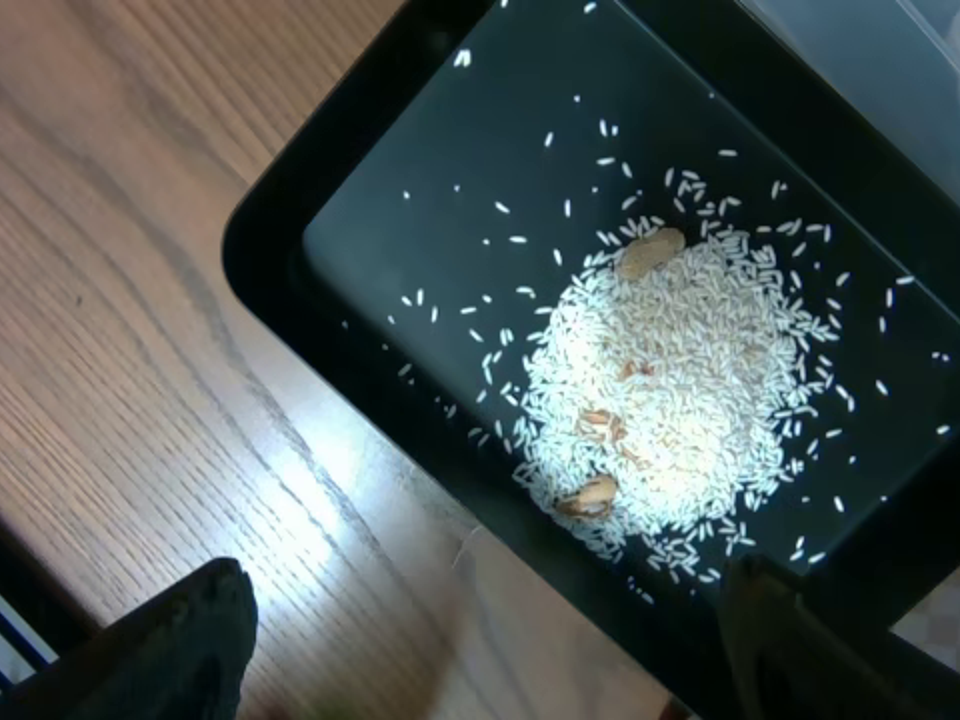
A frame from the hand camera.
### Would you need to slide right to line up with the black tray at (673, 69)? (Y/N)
Y

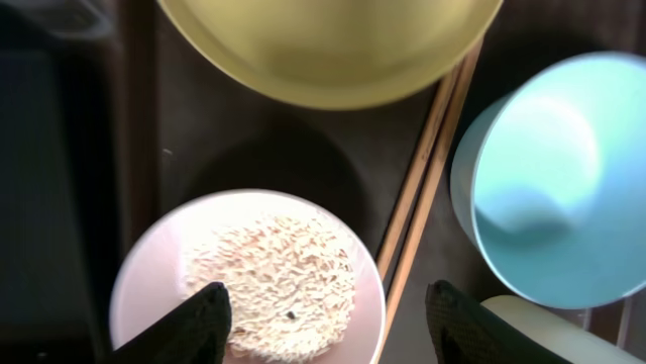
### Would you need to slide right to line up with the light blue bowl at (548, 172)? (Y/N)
Y

